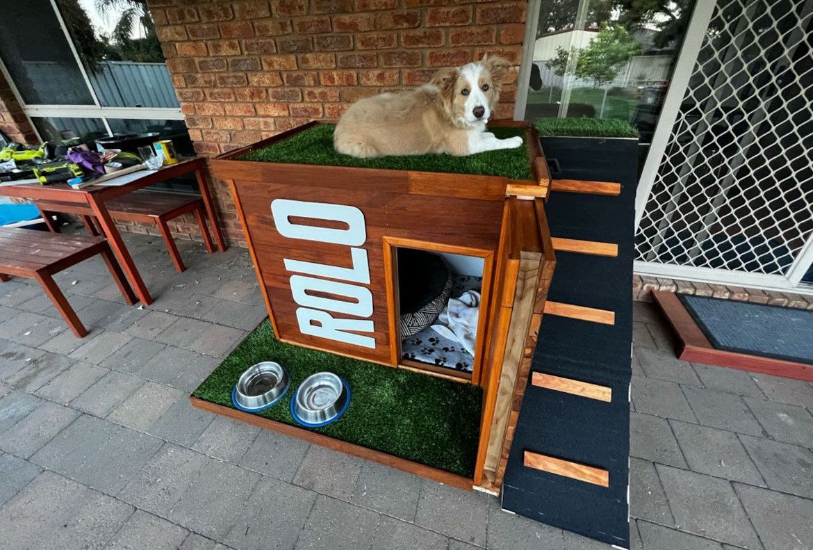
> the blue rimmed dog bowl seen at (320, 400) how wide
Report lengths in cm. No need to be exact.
23 centimeters
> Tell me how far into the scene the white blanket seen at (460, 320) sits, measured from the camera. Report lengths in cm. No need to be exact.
168 centimeters
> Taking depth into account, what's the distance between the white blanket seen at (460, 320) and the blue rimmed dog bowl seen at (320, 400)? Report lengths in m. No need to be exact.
0.63 meters
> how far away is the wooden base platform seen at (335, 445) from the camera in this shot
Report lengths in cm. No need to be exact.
132 centimeters
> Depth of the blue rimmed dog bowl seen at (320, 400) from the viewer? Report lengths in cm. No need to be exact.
145 centimeters
